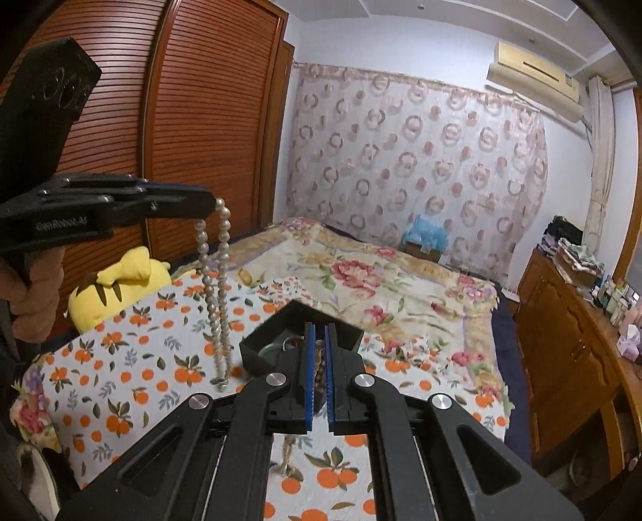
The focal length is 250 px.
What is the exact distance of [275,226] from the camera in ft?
4.90

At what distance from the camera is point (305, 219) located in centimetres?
161.1

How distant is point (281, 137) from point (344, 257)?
4.922 feet

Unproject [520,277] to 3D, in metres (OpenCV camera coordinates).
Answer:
(1.779, 0.059, 1.660)

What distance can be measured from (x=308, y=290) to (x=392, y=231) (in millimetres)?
1358

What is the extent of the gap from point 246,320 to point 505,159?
2.10m

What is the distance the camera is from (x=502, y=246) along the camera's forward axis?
1.64 m

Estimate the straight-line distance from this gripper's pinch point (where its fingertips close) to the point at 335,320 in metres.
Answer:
0.24

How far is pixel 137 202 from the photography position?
0.10 meters

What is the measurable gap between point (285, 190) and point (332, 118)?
34.20 inches

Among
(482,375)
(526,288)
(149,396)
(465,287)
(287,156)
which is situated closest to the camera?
(149,396)

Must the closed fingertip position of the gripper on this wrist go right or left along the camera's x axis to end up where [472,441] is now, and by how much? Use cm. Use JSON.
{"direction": "right", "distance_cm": 4.3}

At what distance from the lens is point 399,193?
6.381ft

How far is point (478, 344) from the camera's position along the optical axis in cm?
82.2

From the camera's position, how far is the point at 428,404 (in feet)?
0.21

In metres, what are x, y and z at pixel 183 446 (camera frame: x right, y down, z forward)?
(-0.036, 0.046, 0.045)

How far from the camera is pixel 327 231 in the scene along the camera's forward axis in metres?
1.54

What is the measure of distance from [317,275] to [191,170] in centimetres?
75.3

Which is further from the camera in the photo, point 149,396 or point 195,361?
point 195,361

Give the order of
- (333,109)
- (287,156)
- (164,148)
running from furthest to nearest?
(287,156) → (333,109) → (164,148)

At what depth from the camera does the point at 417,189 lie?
6.142 feet

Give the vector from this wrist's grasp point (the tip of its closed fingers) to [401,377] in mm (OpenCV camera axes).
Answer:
(126, 129, 214)

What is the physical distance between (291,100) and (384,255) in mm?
1743

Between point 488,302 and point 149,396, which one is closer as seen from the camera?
point 149,396

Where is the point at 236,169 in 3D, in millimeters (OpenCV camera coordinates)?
(-436, -530, 1173)

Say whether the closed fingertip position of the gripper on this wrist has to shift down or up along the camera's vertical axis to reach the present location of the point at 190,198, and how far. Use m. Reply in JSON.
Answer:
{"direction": "up", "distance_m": 0.079}

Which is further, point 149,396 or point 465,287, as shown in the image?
point 465,287
